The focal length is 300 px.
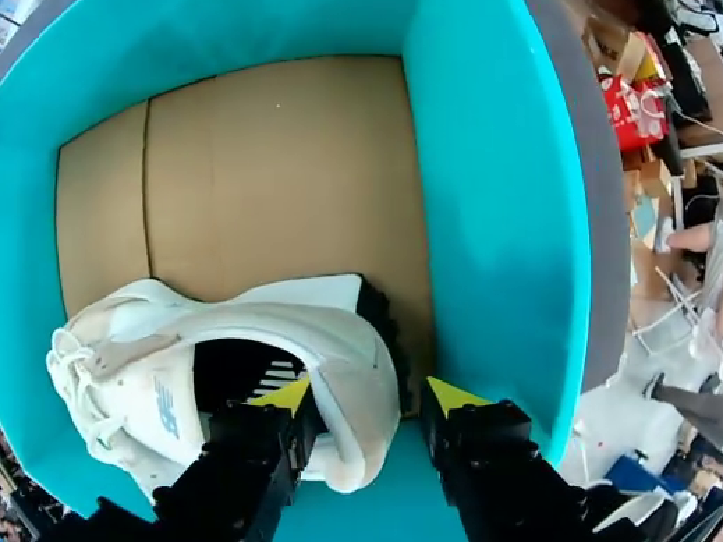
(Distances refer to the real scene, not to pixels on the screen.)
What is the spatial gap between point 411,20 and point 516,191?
5.68 inches

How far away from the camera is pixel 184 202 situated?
0.601 ft

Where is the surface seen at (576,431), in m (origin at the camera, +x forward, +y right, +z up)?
(1.124, 1.172, -0.893)

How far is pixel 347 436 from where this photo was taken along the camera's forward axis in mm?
85

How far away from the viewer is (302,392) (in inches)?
3.83

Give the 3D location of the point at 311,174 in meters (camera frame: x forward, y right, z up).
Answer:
(0.187, -0.034, 0.064)

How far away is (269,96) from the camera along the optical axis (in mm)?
178

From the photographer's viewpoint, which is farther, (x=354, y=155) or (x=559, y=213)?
(x=354, y=155)

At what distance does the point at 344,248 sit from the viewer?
19.4 centimetres

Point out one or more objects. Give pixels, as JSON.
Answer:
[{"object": "beige shoe", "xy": [110, 372]}]

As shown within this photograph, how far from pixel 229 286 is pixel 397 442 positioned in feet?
0.53

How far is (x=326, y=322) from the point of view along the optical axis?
0.12 meters

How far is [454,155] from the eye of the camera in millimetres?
132

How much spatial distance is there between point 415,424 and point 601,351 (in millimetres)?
216

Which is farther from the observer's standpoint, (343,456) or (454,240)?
(454,240)

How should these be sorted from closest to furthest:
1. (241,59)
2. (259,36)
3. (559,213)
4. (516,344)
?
(559,213), (516,344), (259,36), (241,59)

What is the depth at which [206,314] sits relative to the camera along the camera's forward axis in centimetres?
11.6

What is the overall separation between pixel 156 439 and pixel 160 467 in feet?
0.06
